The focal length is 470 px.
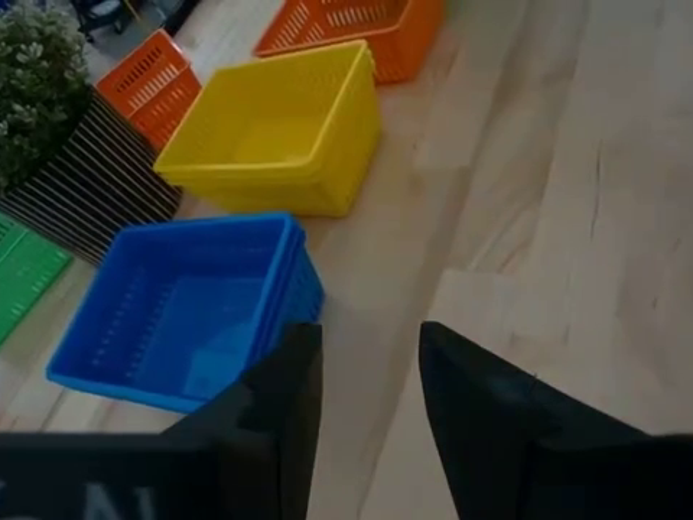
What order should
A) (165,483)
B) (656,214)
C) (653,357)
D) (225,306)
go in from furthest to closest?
(225,306) > (656,214) > (653,357) > (165,483)

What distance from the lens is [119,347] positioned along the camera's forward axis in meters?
0.323

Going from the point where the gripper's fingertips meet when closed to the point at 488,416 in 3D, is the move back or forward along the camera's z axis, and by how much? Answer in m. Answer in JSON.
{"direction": "back", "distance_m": 0.037}

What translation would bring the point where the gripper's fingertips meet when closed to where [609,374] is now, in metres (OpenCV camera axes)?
(0.123, 0.037, 0.123)

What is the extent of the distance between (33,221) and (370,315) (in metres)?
0.294

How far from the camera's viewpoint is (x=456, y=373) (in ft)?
0.272

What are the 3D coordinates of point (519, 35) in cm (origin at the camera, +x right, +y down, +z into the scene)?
(14.2, -18.6, 38.9)

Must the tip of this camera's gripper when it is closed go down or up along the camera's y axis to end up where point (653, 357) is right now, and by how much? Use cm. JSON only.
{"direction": "down", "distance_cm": 2.7}

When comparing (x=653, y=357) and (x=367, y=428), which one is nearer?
(x=653, y=357)

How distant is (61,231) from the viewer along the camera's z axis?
15.46 inches

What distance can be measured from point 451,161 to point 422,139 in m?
0.037

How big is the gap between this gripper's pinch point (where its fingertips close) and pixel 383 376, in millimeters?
177

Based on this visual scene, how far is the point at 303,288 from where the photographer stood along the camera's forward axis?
0.286 metres

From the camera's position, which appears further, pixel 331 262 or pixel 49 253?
pixel 49 253

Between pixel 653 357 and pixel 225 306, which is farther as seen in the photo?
pixel 225 306

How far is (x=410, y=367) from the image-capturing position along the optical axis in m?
0.275

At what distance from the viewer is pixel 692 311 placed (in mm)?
233

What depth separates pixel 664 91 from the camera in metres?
0.306

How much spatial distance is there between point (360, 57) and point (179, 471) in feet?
1.069

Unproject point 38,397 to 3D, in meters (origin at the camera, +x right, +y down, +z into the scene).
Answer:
(-0.267, 0.119, 0.392)

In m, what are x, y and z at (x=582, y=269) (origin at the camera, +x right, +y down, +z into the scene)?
(0.133, 0.005, 0.266)

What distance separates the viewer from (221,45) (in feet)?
2.060

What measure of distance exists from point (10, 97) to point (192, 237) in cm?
15.7

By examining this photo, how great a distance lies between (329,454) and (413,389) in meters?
0.061

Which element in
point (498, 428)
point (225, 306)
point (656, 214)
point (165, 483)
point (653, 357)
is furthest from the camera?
point (225, 306)

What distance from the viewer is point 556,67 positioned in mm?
354

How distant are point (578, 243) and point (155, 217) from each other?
1.152 feet
